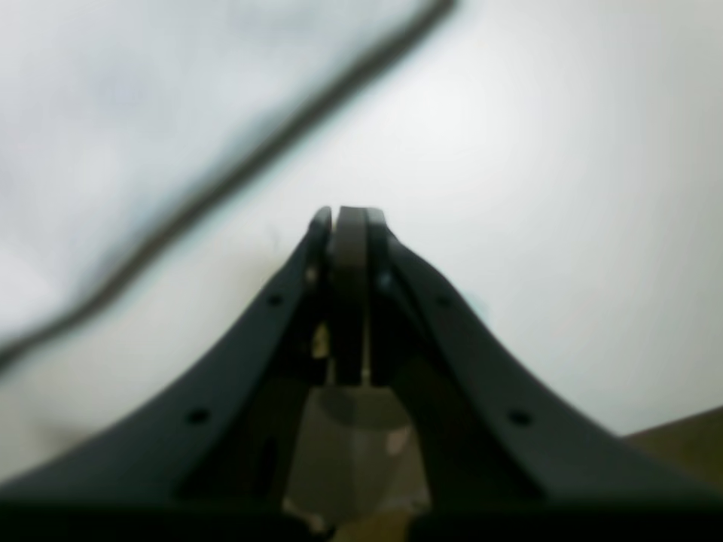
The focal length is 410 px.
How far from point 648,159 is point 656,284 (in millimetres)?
37

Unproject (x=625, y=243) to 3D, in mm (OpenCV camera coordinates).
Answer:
(79, -8, 124)

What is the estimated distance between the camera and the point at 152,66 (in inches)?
4.89

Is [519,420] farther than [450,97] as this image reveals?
No

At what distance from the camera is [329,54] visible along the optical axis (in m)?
0.119

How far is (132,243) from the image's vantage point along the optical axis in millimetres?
137

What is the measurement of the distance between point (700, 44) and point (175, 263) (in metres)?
0.167

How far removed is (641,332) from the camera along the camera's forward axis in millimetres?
128

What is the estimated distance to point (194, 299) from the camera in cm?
13.9

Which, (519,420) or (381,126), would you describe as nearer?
(519,420)

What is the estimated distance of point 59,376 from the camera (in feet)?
0.495

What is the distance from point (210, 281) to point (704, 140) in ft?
0.505

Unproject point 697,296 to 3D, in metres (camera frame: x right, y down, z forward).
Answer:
(0.102, 0.008, 0.125)

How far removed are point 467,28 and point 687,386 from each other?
5.05 inches

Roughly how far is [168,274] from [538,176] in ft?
0.399

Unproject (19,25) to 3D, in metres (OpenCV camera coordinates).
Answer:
(-0.106, -0.076, 0.125)

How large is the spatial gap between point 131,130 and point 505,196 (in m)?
0.118

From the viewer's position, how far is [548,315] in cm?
13.0

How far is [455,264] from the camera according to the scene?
0.129m

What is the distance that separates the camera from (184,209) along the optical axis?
0.132 meters

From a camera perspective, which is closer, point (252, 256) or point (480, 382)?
point (480, 382)
